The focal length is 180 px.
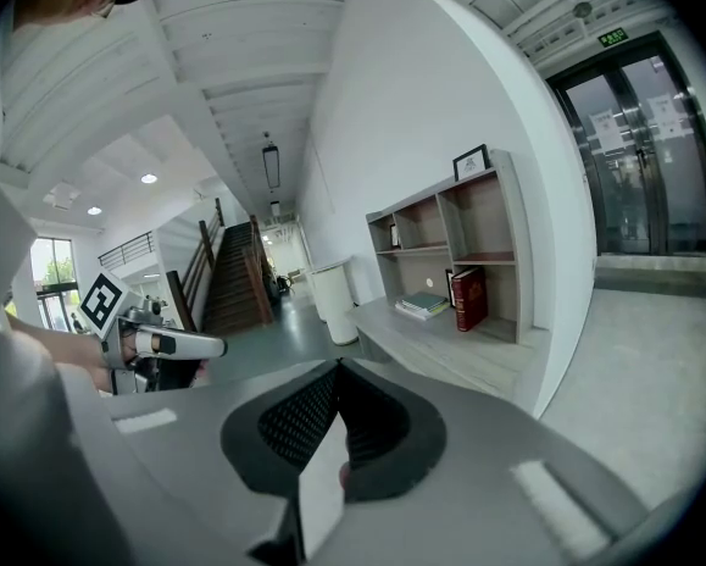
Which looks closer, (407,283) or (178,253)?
(407,283)

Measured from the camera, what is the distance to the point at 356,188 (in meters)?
1.429

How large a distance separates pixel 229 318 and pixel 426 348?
3.295 meters

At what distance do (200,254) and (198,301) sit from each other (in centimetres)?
127.7

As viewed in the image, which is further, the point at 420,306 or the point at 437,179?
the point at 420,306

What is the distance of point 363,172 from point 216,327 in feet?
10.864

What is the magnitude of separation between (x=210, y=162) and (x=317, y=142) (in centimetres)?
138.4

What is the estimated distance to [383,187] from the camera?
111.0 centimetres

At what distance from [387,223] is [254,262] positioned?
2.285 meters

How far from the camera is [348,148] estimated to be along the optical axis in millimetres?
1297

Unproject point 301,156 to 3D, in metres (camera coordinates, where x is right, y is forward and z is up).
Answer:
(-0.838, 2.606, 2.101)

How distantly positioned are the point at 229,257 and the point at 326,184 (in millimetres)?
3537

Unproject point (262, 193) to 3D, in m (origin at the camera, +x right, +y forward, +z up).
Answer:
(-1.967, 3.495, 1.957)

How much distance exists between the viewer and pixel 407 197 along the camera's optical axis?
953mm

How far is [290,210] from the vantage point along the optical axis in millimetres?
4560

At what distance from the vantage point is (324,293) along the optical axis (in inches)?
63.52

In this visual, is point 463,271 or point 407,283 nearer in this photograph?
point 463,271

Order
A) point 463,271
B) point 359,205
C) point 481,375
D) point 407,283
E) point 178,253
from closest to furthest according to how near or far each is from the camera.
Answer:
1. point 481,375
2. point 463,271
3. point 407,283
4. point 359,205
5. point 178,253

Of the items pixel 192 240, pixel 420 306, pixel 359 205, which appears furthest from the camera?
pixel 192 240

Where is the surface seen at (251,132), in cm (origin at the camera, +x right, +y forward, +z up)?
(-122.9, 166.3, 184.7)

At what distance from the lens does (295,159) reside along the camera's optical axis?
8.637ft

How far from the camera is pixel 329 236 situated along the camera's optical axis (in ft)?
8.452

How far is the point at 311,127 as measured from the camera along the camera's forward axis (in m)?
1.803
